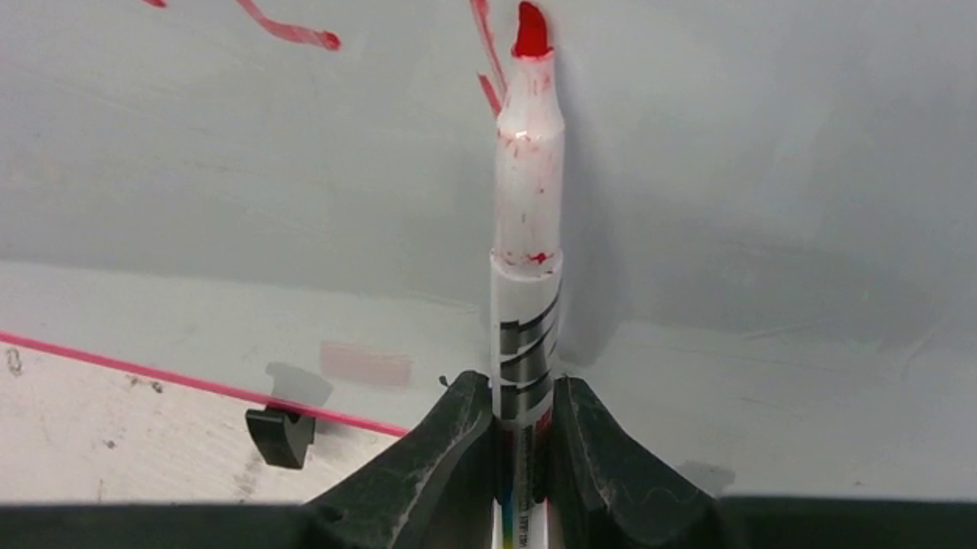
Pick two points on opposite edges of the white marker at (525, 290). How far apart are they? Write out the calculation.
Real size: about 1.0 cm
Endpoints: (492, 290), (560, 291)
Apparent size = sqrt((560 - 492)^2 + (291 - 290)^2) = 68 px
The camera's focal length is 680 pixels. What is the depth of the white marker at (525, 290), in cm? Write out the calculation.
Distance = focal length * real size / apparent size = 680 * 1.0 / 68 = 10.0 cm
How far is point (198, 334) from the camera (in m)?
0.175
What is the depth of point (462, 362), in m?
0.156
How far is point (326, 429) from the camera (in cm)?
25.2
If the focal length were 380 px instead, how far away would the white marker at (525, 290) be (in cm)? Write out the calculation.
Distance = focal length * real size / apparent size = 380 * 1.0 / 68 = 5.6 cm
